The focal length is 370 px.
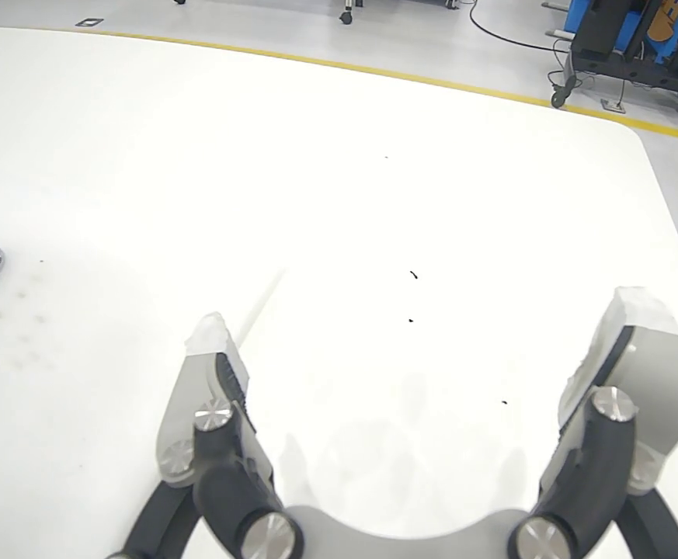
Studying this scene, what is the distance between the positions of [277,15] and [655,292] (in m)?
2.951

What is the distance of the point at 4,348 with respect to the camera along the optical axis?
0.229 metres

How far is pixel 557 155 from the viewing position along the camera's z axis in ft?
1.134

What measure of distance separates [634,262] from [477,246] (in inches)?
5.21

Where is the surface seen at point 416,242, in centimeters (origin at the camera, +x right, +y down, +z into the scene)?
(6.1, -2.9, 27.6)

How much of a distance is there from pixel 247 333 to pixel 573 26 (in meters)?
3.416

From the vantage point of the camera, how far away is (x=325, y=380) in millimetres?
213

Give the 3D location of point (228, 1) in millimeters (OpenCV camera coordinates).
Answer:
(-770, -1960, 2677)

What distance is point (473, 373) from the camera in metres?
0.214

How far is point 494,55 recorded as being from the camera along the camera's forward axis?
219.7 cm

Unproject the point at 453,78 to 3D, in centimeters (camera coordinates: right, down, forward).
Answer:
(63.8, -111.8, 198.2)

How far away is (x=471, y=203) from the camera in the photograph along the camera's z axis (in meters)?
0.302

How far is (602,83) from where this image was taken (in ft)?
6.427

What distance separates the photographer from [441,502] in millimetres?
174

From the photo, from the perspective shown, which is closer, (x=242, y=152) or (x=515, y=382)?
(x=515, y=382)

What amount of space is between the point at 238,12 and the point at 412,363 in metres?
3.061

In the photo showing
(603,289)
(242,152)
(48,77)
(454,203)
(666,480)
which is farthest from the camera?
(48,77)

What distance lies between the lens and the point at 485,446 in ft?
0.620

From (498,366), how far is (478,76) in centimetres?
226.2

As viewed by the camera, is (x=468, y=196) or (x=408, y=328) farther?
(x=468, y=196)

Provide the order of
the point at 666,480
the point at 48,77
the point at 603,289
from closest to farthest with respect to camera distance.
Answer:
1. the point at 666,480
2. the point at 603,289
3. the point at 48,77

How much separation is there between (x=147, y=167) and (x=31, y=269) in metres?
0.118

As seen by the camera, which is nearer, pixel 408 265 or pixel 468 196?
pixel 408 265
